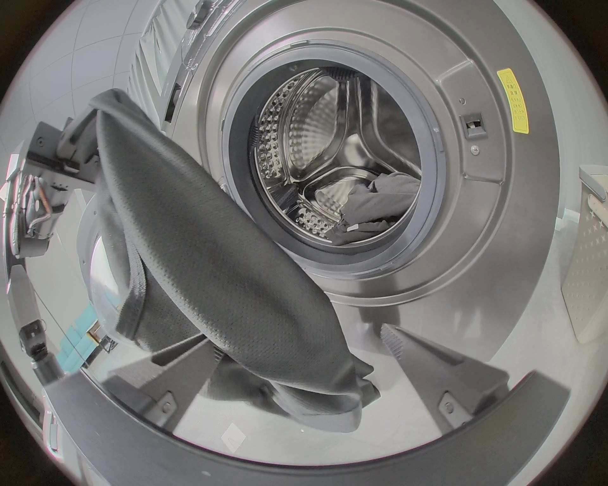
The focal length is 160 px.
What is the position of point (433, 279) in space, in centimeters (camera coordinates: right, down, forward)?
(16.5, 4.8, 17.5)

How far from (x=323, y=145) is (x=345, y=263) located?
0.353 metres

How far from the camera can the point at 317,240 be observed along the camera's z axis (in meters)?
0.345

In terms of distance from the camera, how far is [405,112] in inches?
4.05

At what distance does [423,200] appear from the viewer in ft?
0.453

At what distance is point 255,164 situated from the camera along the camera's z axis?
314 millimetres

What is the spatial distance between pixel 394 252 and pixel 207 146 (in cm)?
36.0

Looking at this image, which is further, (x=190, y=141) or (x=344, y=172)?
(x=344, y=172)

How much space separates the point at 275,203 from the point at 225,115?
20.3 centimetres

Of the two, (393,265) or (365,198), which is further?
(365,198)

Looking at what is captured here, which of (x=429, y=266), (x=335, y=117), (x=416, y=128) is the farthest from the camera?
(x=335, y=117)

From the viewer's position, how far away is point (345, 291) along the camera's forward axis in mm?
278

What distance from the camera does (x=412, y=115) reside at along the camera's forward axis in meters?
0.101

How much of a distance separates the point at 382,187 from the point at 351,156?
19.4 centimetres

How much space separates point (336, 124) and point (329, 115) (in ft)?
0.105

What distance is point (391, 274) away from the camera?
0.207 meters

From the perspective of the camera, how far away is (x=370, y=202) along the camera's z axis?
10.51 inches

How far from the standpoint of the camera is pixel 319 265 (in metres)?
0.284

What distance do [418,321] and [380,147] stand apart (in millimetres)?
386

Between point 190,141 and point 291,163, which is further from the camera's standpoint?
point 291,163

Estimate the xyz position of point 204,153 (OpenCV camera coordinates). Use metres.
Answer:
(-0.198, -0.175, 0.270)

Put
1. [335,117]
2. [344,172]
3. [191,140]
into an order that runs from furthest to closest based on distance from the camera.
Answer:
[344,172] > [335,117] > [191,140]

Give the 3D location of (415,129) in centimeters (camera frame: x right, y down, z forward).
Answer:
(9.5, -9.6, 10.7)
